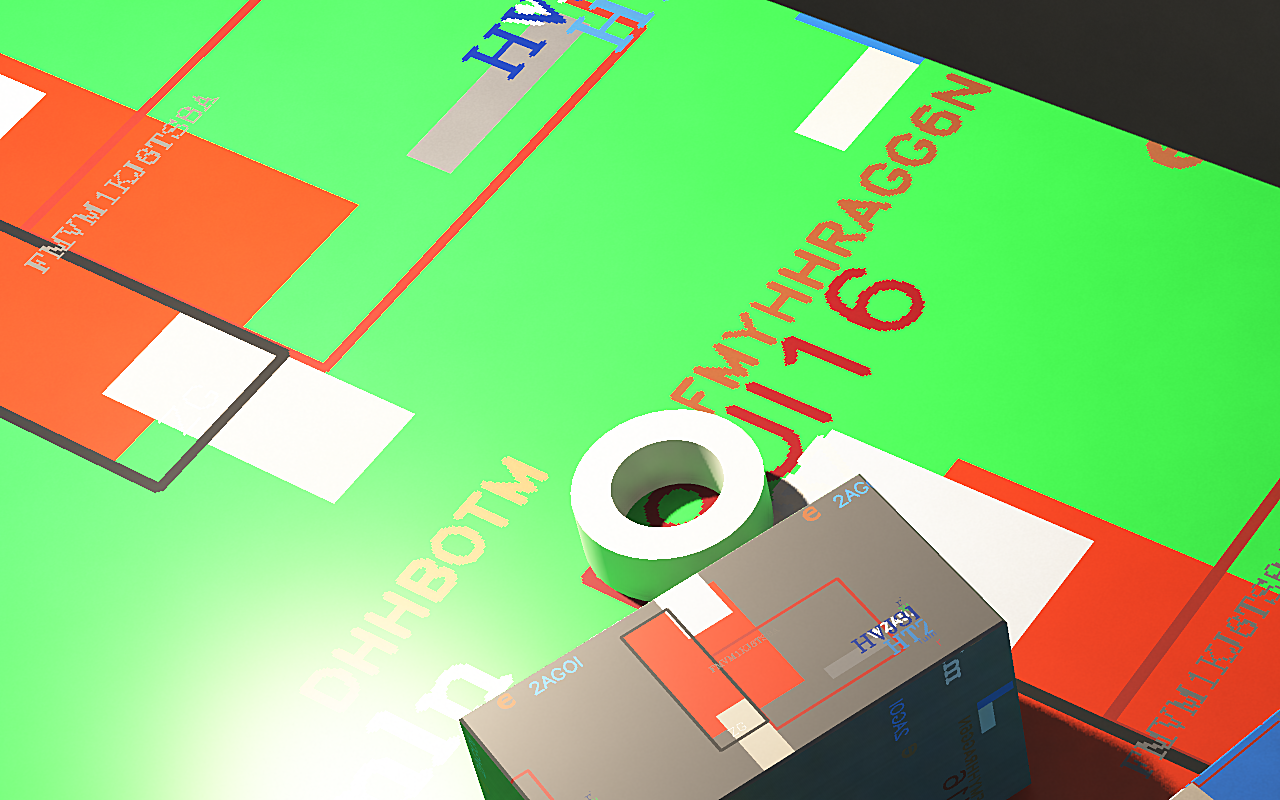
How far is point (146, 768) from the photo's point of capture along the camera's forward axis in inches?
42.90

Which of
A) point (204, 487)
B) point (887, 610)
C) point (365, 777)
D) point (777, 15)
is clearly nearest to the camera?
point (887, 610)

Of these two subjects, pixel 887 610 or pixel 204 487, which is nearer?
pixel 887 610

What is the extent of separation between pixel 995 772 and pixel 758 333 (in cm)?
18.8

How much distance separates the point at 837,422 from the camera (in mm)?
1133

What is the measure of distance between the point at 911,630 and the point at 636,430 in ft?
0.503

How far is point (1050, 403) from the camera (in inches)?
44.26

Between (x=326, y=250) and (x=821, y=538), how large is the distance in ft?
0.846

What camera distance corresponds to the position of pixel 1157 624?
41.97 inches

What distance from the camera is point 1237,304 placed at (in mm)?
1138

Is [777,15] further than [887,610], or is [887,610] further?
[777,15]

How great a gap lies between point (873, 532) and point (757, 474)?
92 mm

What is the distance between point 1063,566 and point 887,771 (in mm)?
114

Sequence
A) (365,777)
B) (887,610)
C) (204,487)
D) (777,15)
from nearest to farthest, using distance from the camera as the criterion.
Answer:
1. (887,610)
2. (365,777)
3. (204,487)
4. (777,15)

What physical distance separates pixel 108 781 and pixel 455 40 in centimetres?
29.6

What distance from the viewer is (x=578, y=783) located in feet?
3.197

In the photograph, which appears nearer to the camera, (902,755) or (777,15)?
(902,755)

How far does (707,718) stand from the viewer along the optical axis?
981 millimetres

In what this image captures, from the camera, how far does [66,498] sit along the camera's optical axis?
1.162 m

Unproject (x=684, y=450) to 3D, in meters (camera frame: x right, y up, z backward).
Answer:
(0.013, -0.014, -1.115)

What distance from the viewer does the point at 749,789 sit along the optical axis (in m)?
0.968

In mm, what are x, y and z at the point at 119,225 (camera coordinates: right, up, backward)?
(-162, 54, -1235)

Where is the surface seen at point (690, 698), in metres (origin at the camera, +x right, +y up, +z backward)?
(0.013, -0.074, -0.986)
